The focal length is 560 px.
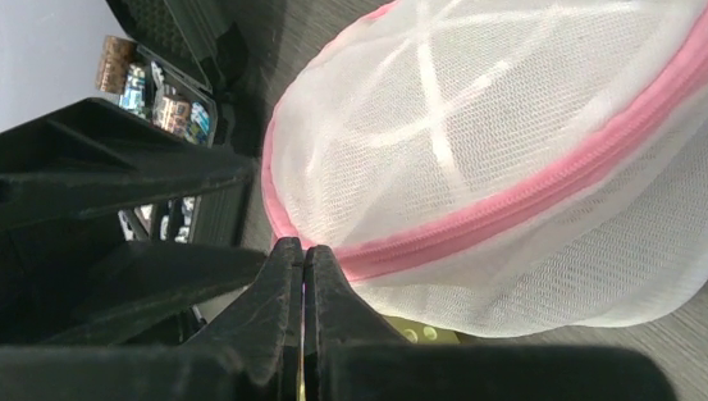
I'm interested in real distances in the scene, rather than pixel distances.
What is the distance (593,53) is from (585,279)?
7.7 centimetres

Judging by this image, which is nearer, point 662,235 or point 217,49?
point 662,235

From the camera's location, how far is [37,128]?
0.193 metres

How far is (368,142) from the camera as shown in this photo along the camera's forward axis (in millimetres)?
173

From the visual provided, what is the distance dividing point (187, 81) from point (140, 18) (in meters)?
0.194

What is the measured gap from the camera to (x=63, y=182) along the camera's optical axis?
6.76 inches

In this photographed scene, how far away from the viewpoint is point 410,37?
182 millimetres

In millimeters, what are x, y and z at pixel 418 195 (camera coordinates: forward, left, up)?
(160, -18, 2)

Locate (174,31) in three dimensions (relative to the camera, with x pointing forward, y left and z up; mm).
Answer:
(548, 183, 172)

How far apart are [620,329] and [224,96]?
0.371 metres

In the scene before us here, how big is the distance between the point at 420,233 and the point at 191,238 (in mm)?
408

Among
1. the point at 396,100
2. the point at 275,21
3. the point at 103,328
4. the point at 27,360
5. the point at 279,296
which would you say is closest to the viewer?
the point at 27,360

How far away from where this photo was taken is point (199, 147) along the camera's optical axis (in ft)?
0.673

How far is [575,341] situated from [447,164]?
0.165 metres

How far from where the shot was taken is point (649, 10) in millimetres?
147

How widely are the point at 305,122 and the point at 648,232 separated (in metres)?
0.121

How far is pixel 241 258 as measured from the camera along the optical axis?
218 millimetres

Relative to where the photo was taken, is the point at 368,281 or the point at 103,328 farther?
the point at 103,328

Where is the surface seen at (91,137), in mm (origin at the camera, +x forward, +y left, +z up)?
(212, 104, 25)

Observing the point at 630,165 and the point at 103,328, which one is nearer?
the point at 630,165

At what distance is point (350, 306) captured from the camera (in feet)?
0.319

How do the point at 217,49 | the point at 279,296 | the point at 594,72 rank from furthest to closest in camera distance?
the point at 217,49 → the point at 594,72 → the point at 279,296

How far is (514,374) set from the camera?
3.5 centimetres
